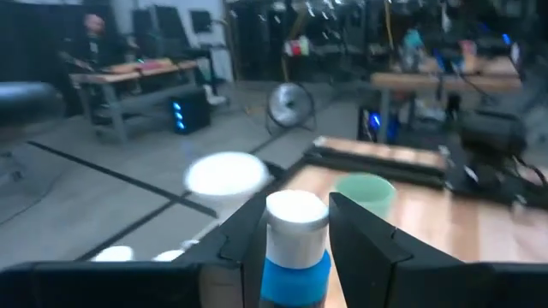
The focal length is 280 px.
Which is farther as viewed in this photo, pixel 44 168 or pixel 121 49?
pixel 121 49

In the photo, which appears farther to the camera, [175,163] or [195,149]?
[195,149]

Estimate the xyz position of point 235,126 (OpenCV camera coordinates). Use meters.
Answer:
(-0.527, -0.405, 3.689)

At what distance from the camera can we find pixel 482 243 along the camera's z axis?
0.413 m

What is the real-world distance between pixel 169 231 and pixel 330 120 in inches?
96.75

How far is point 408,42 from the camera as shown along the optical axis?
1793 mm

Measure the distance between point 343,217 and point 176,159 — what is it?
117.53 inches

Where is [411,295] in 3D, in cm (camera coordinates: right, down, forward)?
(2.6, 2.7, 5.3)

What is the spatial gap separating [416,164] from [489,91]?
1.158 metres

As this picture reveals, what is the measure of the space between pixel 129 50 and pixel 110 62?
11.21 inches

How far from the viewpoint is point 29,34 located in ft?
11.162

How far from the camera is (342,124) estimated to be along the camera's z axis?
3.415m

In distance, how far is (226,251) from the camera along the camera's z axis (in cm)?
6.0

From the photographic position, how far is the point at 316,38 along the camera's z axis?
4.122m

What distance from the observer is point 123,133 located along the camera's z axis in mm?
3159

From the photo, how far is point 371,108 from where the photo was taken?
230.6 centimetres

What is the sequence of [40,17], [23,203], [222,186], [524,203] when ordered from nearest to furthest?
[222,186], [524,203], [23,203], [40,17]

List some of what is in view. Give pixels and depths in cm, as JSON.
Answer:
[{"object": "white cap", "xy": [296, 244], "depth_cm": 10.0}]
